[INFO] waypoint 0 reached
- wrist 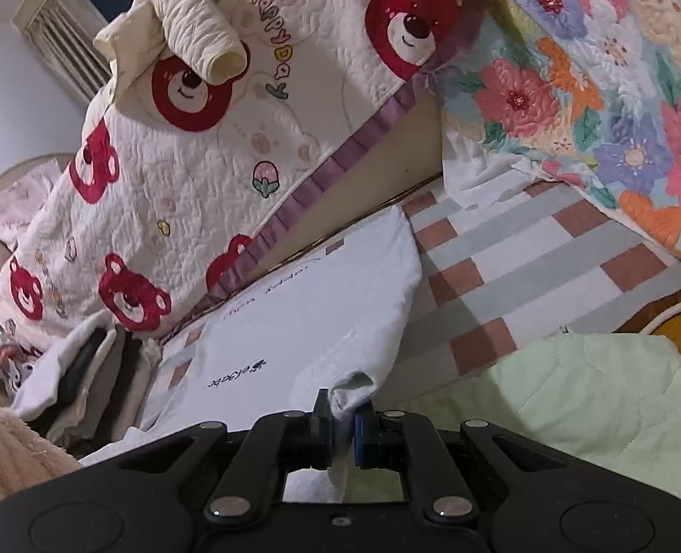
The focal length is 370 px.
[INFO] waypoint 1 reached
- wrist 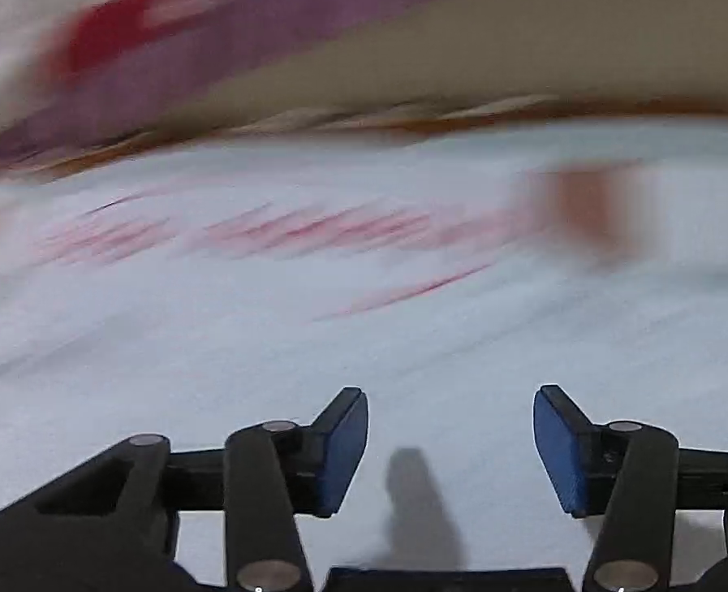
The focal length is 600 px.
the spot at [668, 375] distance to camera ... 18.9 cm
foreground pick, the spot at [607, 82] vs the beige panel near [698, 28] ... the beige panel near [698, 28]
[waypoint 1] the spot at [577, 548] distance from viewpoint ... 15.6 cm
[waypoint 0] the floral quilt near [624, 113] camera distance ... 39.3 cm
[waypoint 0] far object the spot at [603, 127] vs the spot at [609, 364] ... the spot at [603, 127]
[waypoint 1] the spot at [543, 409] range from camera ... 12.3 cm
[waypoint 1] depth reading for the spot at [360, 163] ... 30.8 cm
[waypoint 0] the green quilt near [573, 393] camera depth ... 24.7 cm
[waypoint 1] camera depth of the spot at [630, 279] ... 22.0 cm
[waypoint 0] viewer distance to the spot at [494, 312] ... 42.1 cm
